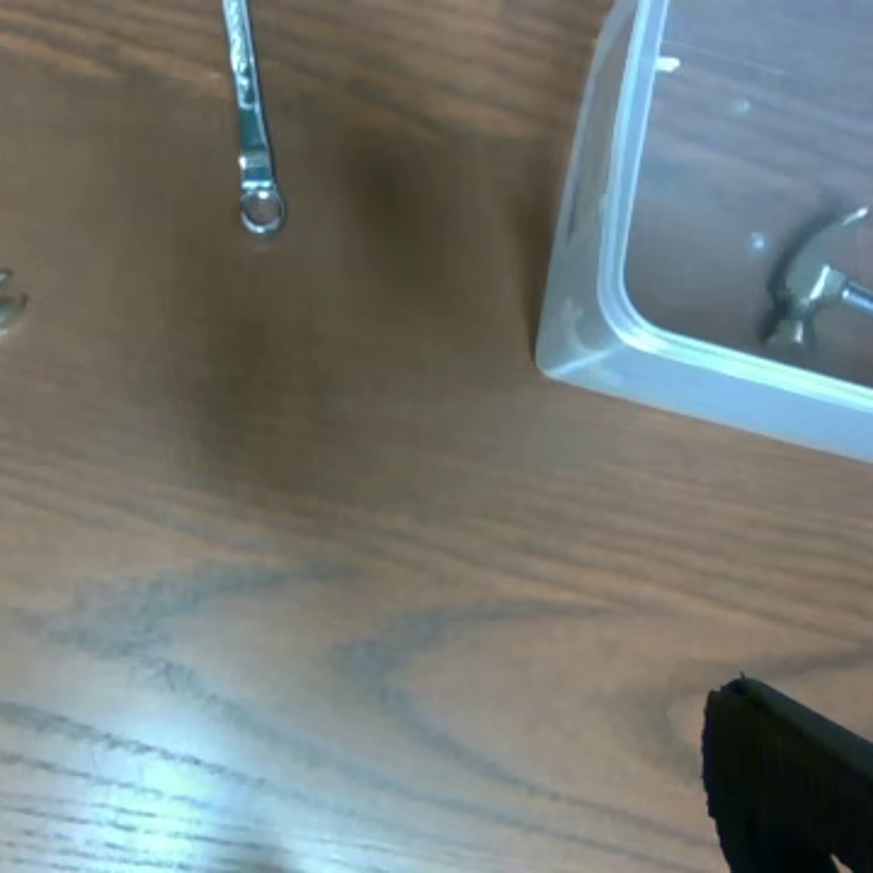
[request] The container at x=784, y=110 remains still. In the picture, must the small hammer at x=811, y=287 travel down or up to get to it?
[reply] up
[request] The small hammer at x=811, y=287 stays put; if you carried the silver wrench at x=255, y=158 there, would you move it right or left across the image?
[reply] right
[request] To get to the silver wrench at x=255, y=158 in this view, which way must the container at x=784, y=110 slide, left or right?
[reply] left
